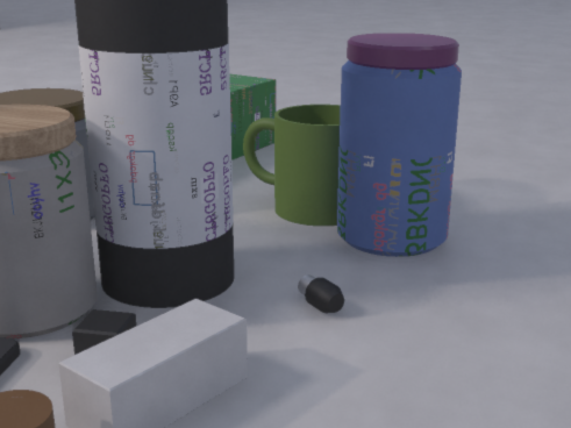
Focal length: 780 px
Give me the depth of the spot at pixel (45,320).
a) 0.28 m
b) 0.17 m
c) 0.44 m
c
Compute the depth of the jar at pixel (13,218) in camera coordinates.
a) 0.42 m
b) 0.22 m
a
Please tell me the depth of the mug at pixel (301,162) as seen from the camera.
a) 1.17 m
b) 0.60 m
b
